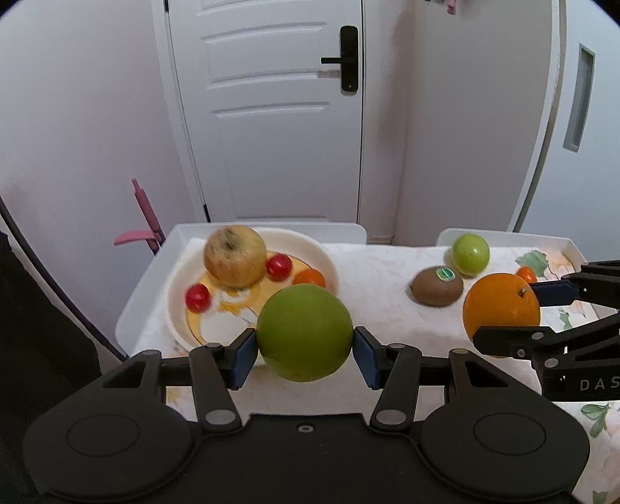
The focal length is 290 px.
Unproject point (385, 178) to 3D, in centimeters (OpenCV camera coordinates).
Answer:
(35.8, -40.4, 123.2)

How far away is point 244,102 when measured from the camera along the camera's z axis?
3.372ft

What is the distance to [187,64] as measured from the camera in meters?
0.900

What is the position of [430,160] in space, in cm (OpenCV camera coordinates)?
(40.6, -35.3, 84.0)

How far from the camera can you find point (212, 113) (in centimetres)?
105.8

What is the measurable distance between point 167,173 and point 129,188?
0.276 metres

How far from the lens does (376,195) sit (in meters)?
1.299

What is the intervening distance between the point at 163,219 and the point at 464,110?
1157mm

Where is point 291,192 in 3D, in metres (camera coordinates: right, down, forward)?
(-0.070, -0.353, 1.322)

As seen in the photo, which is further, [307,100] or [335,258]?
[307,100]

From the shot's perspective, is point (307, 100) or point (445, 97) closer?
point (445, 97)

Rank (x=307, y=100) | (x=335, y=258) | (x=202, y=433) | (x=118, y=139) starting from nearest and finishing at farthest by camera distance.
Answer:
(x=202, y=433) < (x=335, y=258) < (x=118, y=139) < (x=307, y=100)

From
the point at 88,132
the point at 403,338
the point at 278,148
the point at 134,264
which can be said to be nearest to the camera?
the point at 403,338

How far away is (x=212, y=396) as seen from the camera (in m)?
0.070

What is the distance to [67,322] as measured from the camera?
19.31 inches

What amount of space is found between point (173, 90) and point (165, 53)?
180 millimetres

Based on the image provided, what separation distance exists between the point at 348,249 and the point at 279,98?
0.919m

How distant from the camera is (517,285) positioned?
0.501 feet

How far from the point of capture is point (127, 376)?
3.11 inches

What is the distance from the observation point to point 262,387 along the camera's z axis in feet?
0.844

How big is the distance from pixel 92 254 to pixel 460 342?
3.031 feet

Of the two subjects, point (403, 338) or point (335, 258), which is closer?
point (403, 338)

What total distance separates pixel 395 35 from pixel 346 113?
0.398 meters
